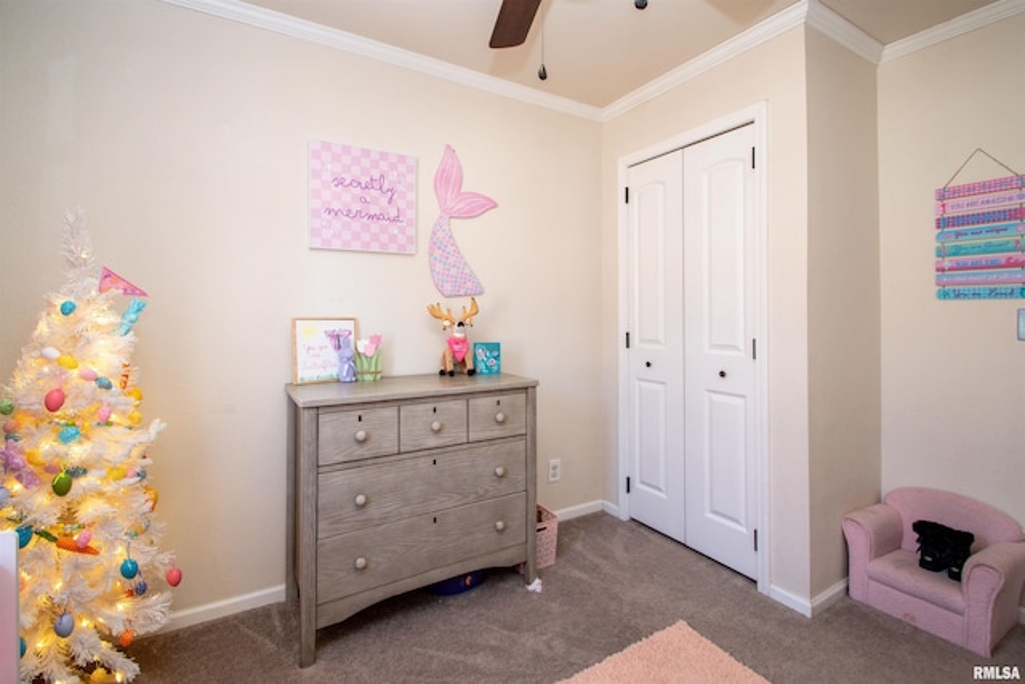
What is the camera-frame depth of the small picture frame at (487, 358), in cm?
244.1
